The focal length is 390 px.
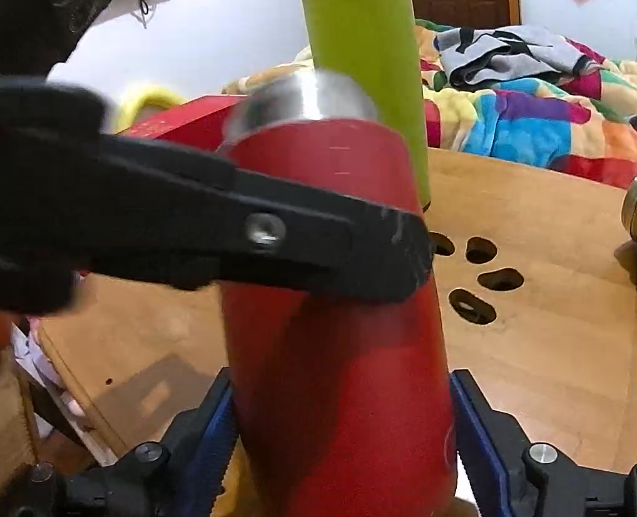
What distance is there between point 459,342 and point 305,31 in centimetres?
209.6

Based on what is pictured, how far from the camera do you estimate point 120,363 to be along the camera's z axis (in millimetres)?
198

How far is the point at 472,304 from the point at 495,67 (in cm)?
63.7

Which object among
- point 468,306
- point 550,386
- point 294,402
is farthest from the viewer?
point 468,306

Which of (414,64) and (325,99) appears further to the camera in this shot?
(414,64)

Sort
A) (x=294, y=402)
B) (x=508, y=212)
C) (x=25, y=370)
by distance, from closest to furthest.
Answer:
(x=294, y=402)
(x=508, y=212)
(x=25, y=370)

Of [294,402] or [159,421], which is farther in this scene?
[159,421]

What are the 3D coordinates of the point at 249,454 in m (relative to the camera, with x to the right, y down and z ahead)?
(-0.019, 0.053, 0.094)

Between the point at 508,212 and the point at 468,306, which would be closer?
the point at 468,306

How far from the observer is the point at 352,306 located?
3.30 inches

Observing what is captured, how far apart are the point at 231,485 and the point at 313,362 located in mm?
90

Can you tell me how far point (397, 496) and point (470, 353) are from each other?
98mm

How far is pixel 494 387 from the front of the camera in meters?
0.144

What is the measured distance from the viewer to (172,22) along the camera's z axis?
123.4cm

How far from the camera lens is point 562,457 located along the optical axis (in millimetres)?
64

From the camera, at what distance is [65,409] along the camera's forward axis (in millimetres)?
437

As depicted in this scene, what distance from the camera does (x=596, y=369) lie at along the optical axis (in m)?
0.135

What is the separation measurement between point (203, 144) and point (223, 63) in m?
1.166

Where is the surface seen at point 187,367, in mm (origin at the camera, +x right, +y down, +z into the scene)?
(-68, 55, 187)

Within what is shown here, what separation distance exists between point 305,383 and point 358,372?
0.012 m

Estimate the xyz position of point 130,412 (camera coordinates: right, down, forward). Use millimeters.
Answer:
(-97, 77, 169)

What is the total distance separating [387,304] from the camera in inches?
3.39

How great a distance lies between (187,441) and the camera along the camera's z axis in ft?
0.262
